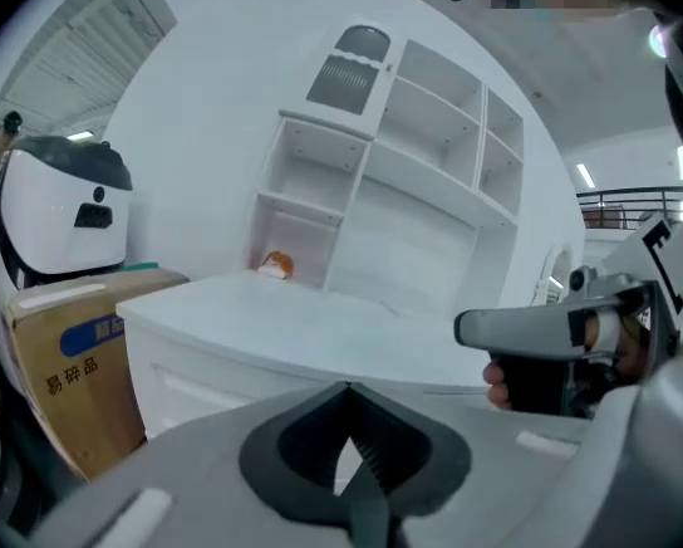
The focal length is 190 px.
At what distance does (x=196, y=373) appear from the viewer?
17.9cm

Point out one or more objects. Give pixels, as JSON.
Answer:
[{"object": "cardboard box", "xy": [87, 368]}]

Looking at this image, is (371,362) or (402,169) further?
(402,169)

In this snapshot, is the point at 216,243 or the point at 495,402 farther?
the point at 216,243

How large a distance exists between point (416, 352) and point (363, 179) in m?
0.700

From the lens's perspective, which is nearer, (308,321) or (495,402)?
(495,402)

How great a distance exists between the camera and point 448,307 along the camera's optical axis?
0.870m

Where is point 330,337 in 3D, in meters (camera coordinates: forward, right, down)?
(0.285, -0.017, 0.099)

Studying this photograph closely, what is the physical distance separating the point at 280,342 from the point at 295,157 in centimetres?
74.9

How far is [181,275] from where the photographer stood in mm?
635

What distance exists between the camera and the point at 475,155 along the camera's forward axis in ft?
1.884

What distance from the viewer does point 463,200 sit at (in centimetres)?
65.2

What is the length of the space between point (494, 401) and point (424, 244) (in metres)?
0.797

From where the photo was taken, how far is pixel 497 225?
713mm

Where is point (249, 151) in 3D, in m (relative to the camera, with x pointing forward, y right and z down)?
(0.676, -0.380, -0.512)

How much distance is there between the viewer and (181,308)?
214 millimetres

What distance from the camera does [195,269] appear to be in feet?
2.255

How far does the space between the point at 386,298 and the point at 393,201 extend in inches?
16.70
